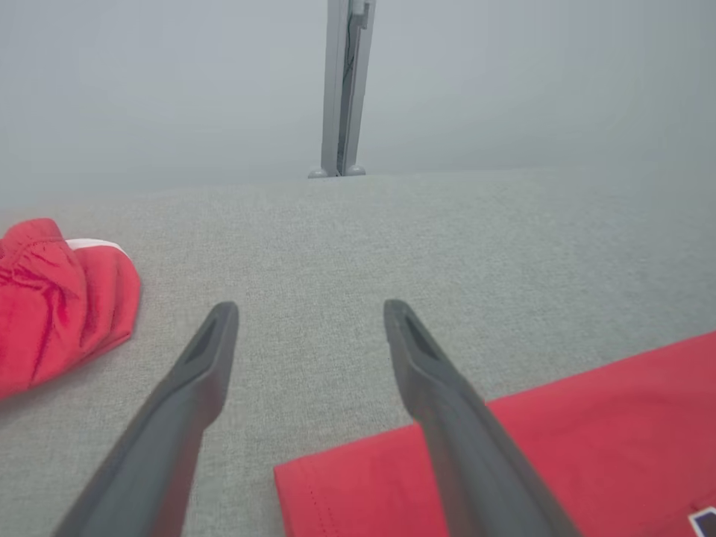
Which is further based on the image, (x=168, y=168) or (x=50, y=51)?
(x=168, y=168)

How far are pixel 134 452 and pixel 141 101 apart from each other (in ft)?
2.083

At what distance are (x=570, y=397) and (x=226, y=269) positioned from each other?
0.766 feet

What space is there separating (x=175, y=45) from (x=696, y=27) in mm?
903

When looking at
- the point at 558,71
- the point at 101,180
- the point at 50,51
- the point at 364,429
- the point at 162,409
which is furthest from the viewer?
the point at 558,71

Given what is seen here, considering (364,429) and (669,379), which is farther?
(669,379)

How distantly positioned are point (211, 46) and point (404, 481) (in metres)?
0.596

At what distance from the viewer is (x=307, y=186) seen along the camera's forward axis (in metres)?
0.400

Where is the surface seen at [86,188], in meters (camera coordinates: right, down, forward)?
(-0.476, -0.141, 0.594)

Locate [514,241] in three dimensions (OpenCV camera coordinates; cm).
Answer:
(13.7, -2.4, 33.9)

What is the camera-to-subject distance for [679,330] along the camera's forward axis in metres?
0.277

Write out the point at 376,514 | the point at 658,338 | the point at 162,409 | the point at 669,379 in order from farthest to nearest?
1. the point at 658,338
2. the point at 669,379
3. the point at 376,514
4. the point at 162,409

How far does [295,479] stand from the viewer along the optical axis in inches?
6.59

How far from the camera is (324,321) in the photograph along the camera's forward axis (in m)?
0.246

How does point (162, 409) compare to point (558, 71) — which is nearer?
point (162, 409)

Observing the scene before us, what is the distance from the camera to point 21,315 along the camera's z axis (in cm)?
19.1

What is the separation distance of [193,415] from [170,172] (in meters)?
0.658

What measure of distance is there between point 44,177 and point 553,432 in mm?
769

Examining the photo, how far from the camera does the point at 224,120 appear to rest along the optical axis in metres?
0.590

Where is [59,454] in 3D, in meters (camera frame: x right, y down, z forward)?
(-0.149, 0.094, 0.168)

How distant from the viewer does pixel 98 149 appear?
561 mm

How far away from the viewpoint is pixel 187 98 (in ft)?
1.810

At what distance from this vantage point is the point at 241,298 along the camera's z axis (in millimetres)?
252
